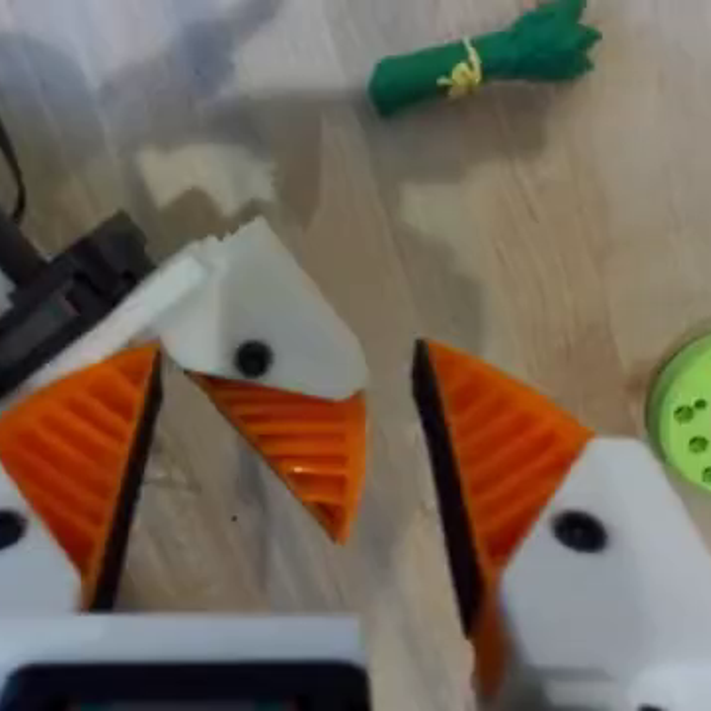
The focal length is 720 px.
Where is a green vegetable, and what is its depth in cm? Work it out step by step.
Pixel: (488, 58)
Opposite edges: (371, 104), (594, 29)
Size in the image = √((594 - 371)² + (104 - 29)²) = 235 px
Real size ≈ 9.9 cm
Distance = focal length · real size / size in the image = 720 · 9.9 / 235 = 30.3 cm
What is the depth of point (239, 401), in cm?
20.9
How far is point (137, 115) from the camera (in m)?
0.350
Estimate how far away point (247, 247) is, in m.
0.187
